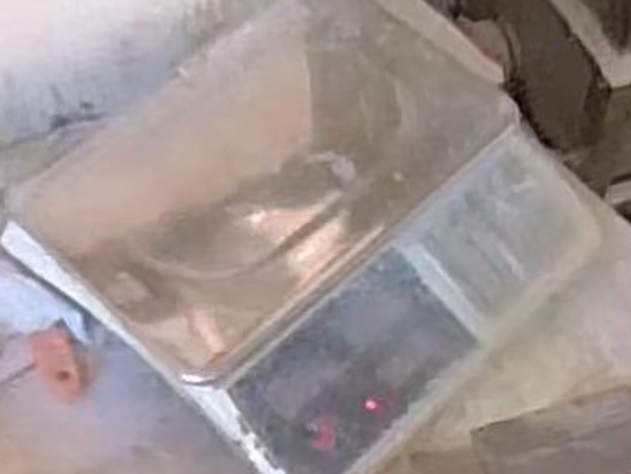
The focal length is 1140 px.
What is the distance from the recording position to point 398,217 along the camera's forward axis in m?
0.800

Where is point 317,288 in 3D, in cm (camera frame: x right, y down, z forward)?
(0.2, 3.5, 77.6)

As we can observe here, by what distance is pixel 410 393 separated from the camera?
775 millimetres

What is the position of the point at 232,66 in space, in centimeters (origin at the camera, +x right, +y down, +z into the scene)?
(-6.4, -12.9, 88.3)

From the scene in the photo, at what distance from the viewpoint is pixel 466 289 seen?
2.665ft

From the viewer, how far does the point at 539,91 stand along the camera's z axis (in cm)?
143.3

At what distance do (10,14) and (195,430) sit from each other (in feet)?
1.169

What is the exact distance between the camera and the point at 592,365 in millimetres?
828

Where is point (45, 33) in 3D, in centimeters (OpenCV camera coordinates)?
(-21.3, -15.9, 91.1)

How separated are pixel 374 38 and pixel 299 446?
0.327m

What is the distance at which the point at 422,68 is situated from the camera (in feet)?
2.835

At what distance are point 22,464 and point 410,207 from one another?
33.1 cm

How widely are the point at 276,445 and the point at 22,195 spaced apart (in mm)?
256

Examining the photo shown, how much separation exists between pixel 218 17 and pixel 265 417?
1.296 ft

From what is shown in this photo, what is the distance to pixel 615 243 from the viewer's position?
2.968 ft

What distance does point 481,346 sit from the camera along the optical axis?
2.658 feet

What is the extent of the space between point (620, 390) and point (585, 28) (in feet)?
1.952

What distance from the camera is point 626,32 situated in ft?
3.986
